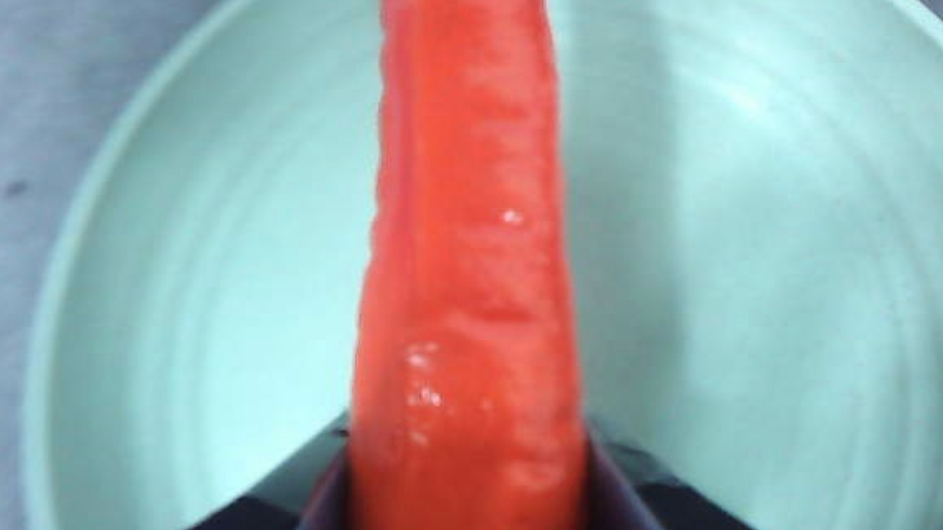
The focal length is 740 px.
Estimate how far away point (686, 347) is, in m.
0.154
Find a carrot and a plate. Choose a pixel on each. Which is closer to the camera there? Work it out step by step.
Carrot: at (466, 306), depth ≈ 10.1 cm
Plate: at (755, 222), depth ≈ 15.6 cm
Compare the depths: 10.1 < 15.6
Closer to the camera: carrot
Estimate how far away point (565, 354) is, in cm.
10.5
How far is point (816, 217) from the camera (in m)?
0.154
